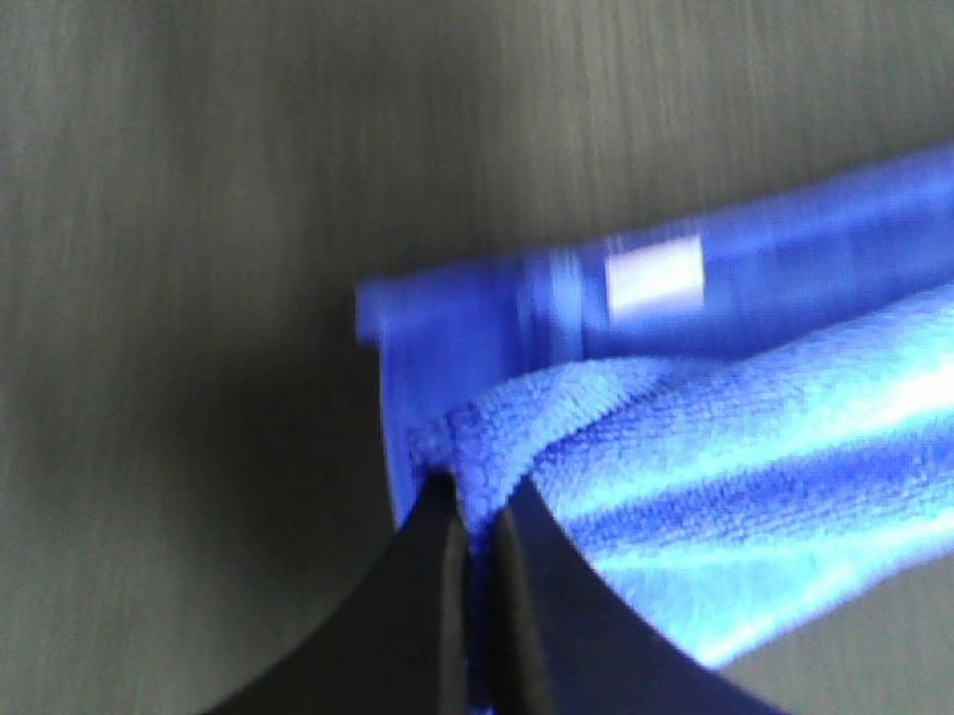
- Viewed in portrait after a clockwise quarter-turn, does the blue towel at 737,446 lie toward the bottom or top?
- Bottom
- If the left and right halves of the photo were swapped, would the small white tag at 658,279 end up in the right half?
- No
